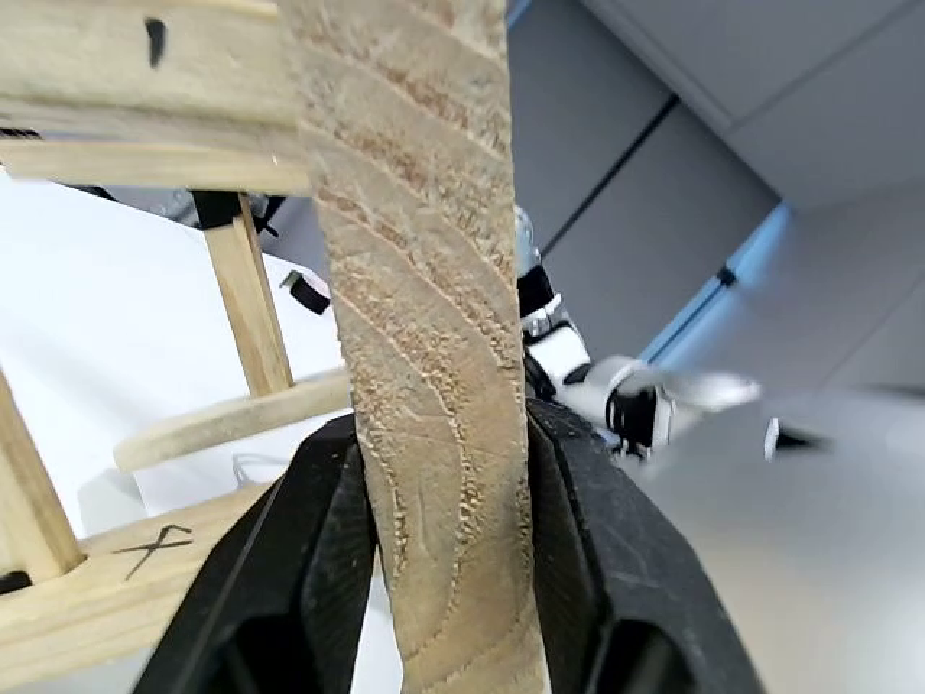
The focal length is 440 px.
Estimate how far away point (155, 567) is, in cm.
13.3
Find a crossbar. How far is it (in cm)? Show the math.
Pixel: (218, 424)
Opposite edges: (226, 400), (237, 438)
Apparent size = sqrt((237 - 226)**2 + (438 - 400)**2) = 40 px
True size ~ 2.3 cm
Distance from the camera = focal length * true size / apparent size = 440 * 2.3 / 40 = 25.3 cm
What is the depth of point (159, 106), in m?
0.121
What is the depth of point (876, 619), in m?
0.139
